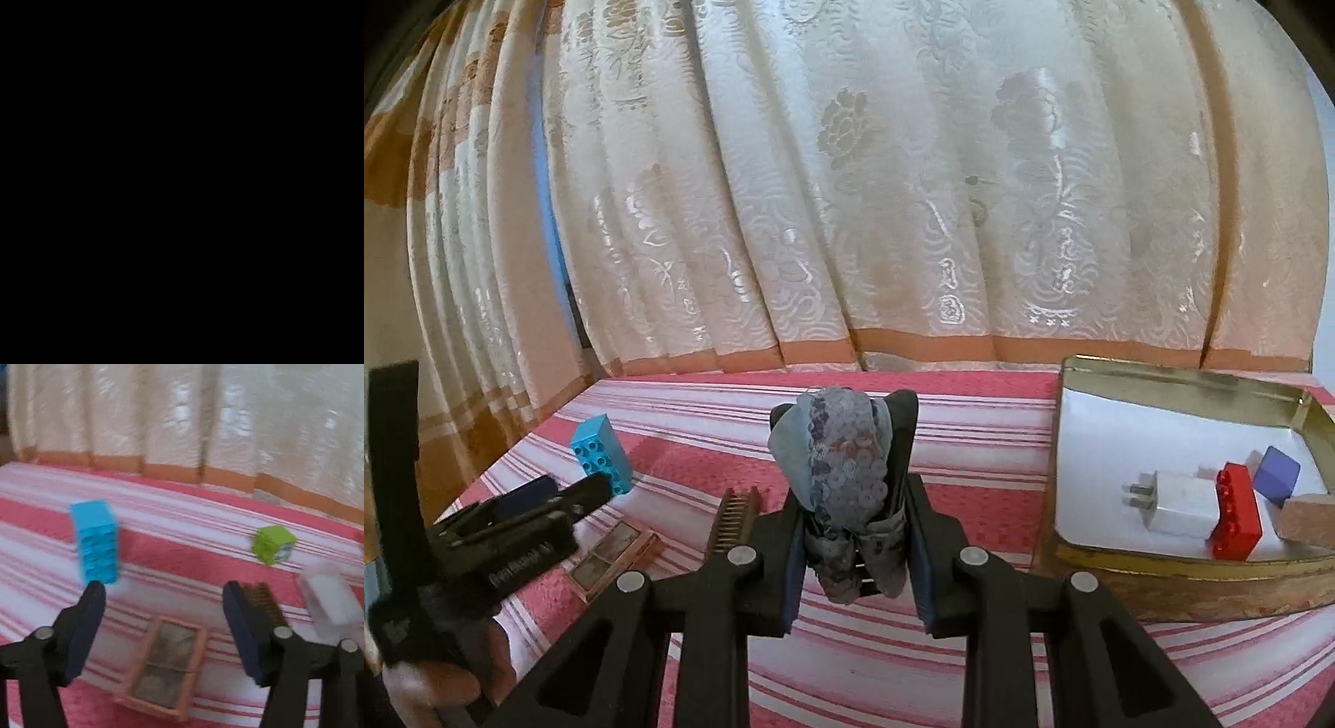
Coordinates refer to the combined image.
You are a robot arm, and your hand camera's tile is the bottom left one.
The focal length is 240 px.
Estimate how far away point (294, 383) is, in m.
0.279
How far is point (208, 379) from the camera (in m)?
0.285
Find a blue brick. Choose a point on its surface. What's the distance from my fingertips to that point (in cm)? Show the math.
Where the fingertips would meet: at (162, 587), depth ≈ 13.1 cm
Blue brick: at (95, 541), depth ≈ 17.3 cm
Forward = object depth − fingertip depth = 17.3 − 13.1 = 4.2 cm
Right of the fingertips ≈ -4.9 cm
Down from the fingertips ≈ -2.2 cm
Total distance = √(forward² + right² + down²) = √(4.2² + (-4.9)² + (-2.2)²) = 6.8 cm
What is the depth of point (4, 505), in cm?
28.6
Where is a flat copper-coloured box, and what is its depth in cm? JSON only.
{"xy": [166, 668], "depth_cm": 13.7}
